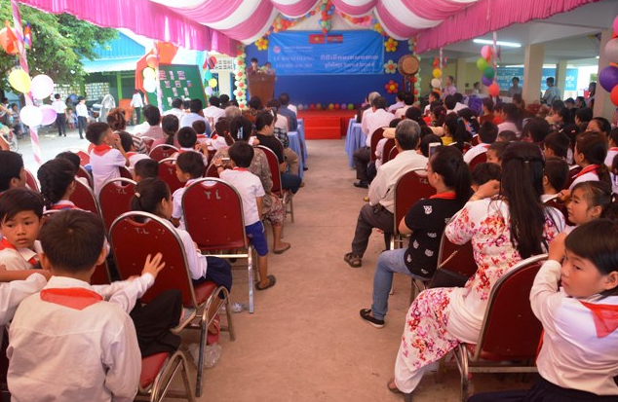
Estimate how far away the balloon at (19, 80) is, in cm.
463.3
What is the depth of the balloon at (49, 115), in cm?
578.5
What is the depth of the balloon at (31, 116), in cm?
482.4
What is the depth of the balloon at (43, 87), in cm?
538.3
